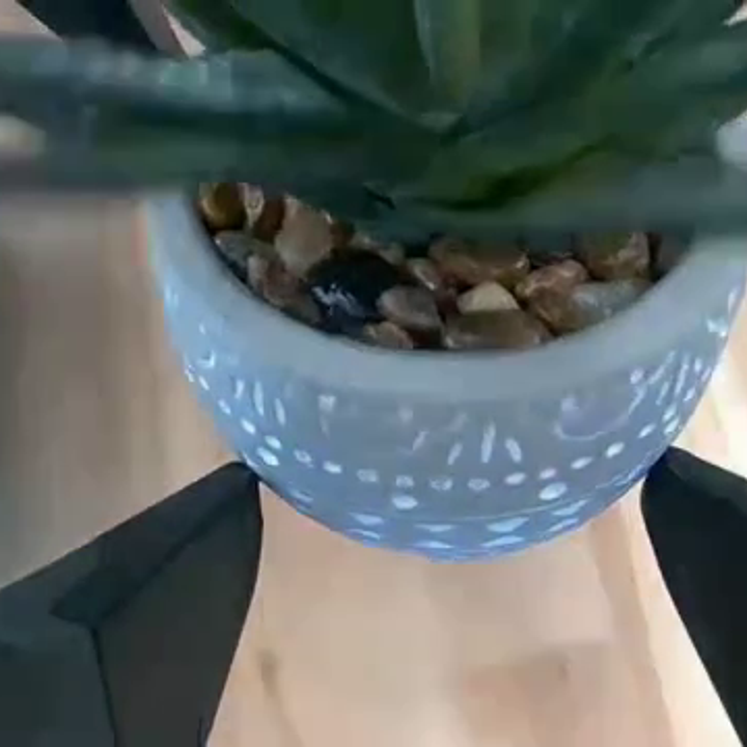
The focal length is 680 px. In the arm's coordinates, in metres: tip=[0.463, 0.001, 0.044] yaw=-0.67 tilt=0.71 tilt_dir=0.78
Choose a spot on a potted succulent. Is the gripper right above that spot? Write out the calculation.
Potted succulent: pixel (447, 395)
Spot straight below the gripper: (461, 490)
Gap right in the image ≈ -0.011 m
Gap up in the image ≈ 0.001 m
Image right, in the arm's axes = (cos(yaw), sin(yaw)) = (cos(-0.67), sin(-0.67)) = (0.784, -0.621)
Image up, in the arm's axes = (-sin(yaw), cos(yaw)) = (0.621, 0.784)
Move = gap right · image right + gap up · image up = -0.011 · (0.784, -0.621) + 0.001 · (0.621, 0.784) = (-0.008, 0.008) m
Goal = tip + move = (0.463, 0.001) + (-0.008, 0.008) = (0.455, 0.009) m
Distance to move = √((-0.008)² + 0.008²) = 0.011 m
Lined up (within 0.02 m)? 0.011 < 0.02, so yes
